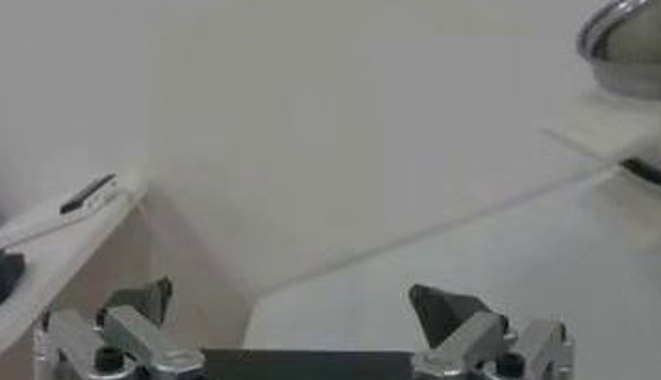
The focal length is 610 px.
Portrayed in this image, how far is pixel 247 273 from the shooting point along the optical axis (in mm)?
788

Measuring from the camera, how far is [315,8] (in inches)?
26.42

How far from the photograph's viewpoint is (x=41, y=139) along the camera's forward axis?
2.440 feet

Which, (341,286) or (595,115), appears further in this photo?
(341,286)

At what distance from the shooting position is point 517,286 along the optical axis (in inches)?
23.36

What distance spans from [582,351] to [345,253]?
33.0 cm

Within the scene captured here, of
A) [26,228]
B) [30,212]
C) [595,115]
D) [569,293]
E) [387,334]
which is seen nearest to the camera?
[595,115]

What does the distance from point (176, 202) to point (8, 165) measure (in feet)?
0.759

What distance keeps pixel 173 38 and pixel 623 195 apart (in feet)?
1.652

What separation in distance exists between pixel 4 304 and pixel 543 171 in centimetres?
57.8

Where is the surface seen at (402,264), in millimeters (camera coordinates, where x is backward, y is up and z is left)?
(-713, -83, -80)

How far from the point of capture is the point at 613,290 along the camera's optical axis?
0.536 meters

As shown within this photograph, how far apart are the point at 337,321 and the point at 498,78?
1.045 feet

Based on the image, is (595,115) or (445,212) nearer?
(595,115)

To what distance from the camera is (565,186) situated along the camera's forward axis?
71.3 cm

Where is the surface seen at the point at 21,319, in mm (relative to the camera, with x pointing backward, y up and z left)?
(-483, -106, 253)

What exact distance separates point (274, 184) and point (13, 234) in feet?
1.037

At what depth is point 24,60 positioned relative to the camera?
710mm

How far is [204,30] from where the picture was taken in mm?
686

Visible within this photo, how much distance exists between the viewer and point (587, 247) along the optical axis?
0.599 meters

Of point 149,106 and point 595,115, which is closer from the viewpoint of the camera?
point 595,115

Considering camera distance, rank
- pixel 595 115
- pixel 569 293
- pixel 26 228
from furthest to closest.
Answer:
pixel 26 228 → pixel 569 293 → pixel 595 115

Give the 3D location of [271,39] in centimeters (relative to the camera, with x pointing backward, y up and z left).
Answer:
(-68.5, 17.2, 6.9)
